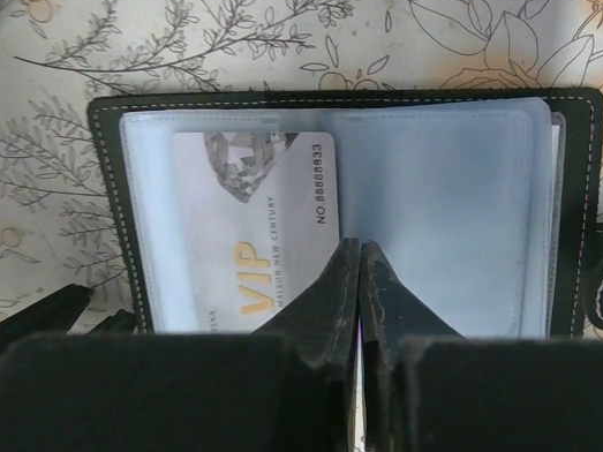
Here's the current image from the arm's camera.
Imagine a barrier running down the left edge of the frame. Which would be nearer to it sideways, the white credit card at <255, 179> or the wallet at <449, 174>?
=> The white credit card.
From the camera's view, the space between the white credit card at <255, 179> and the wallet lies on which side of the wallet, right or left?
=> Left.
